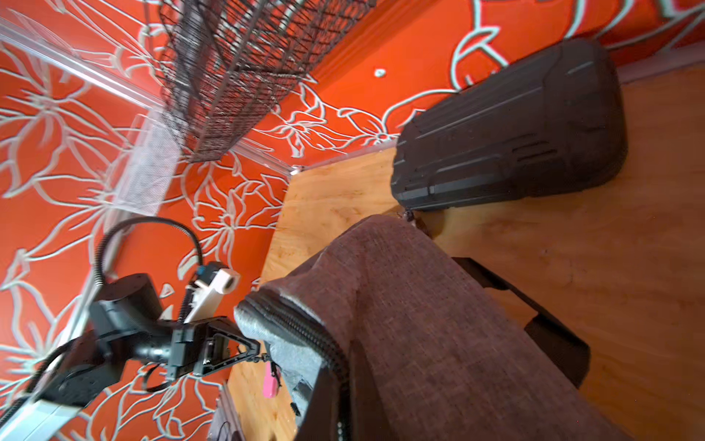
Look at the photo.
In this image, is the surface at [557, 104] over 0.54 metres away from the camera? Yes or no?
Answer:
no
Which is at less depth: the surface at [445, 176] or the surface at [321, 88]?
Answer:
the surface at [445, 176]
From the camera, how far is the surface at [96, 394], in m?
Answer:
approx. 0.372 metres
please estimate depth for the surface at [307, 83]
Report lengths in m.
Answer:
approx. 0.478 metres
